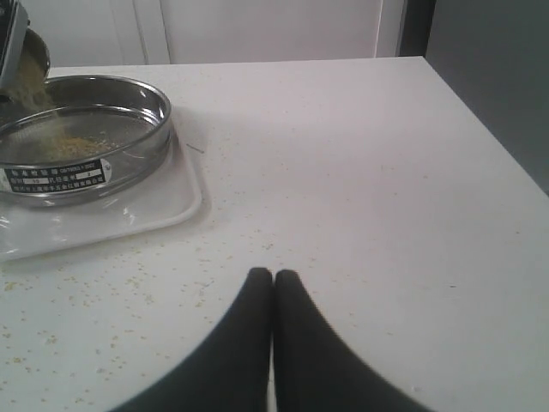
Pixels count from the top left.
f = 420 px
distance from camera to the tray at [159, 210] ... 39.1 cm.
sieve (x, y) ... [129, 167]
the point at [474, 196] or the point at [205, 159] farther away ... The point at [205, 159].
